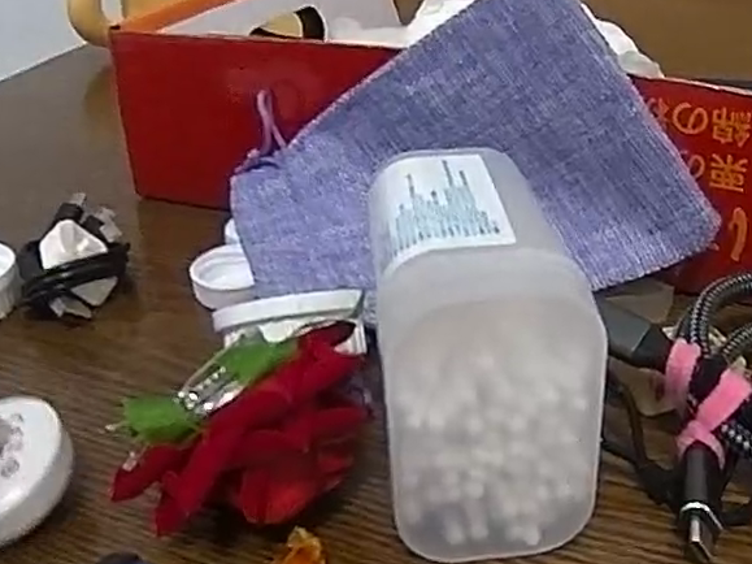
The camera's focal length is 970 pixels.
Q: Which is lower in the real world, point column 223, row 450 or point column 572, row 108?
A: point column 223, row 450
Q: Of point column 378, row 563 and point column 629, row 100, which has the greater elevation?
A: point column 629, row 100
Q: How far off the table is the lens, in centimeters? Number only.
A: 14.9
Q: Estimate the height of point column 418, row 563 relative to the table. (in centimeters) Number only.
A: 0.0
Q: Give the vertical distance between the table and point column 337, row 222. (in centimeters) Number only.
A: 1.9
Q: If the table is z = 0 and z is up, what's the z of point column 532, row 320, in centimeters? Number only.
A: 5.8
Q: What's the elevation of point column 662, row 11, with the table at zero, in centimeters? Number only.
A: 4.5
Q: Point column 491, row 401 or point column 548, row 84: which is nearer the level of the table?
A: point column 491, row 401
